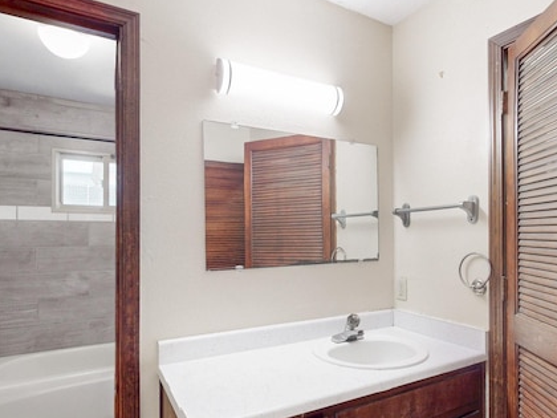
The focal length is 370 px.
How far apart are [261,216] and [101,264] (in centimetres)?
219

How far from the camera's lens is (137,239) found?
1365 mm

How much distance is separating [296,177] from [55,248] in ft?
7.68

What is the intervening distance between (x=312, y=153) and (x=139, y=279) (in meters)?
0.90

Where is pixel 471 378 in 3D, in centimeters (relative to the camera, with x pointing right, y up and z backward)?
(75, -66, -134)

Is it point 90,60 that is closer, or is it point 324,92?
point 324,92

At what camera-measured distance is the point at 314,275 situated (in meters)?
1.71

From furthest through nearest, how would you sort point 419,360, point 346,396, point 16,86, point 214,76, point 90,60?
point 16,86
point 90,60
point 214,76
point 419,360
point 346,396

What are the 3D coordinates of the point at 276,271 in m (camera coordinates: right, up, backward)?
(0.00, -0.28, -1.63)

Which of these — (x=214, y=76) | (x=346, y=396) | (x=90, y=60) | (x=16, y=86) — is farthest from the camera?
(x=16, y=86)

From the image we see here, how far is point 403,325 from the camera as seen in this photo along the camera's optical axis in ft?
5.87

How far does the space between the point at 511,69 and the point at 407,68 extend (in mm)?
601

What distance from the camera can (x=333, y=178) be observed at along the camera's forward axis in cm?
177

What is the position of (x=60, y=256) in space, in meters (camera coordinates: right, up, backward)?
(-1.70, -0.39, -3.11)

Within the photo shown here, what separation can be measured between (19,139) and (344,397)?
10.2ft

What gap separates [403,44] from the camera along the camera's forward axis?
1894mm

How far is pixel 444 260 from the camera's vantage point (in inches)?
63.2

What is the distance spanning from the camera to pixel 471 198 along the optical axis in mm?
1495

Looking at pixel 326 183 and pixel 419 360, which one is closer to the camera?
pixel 419 360

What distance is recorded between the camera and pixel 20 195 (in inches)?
120

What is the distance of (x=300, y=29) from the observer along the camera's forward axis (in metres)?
1.74

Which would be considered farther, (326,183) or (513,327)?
(326,183)

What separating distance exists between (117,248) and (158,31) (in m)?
0.81
